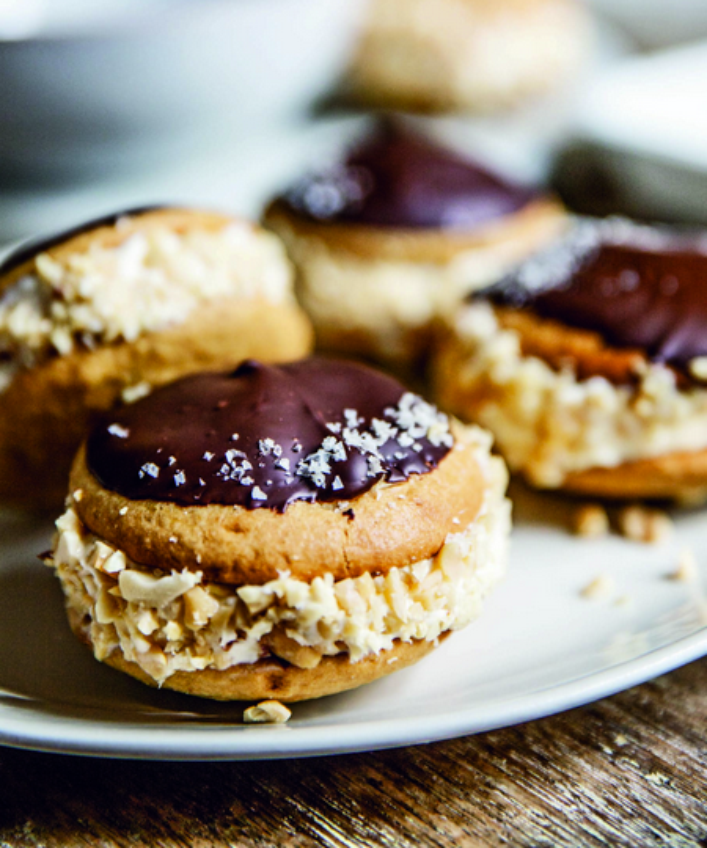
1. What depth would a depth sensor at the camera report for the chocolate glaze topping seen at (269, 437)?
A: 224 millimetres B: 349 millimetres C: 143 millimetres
A: 224 millimetres
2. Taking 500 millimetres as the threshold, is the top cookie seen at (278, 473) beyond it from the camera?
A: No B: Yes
A: No
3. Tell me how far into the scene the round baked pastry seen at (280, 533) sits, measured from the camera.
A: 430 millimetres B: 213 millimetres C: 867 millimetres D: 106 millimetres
B: 213 millimetres
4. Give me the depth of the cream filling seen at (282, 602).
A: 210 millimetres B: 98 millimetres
A: 210 millimetres
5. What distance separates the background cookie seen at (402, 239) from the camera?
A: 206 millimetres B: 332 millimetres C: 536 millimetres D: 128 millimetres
B: 332 millimetres
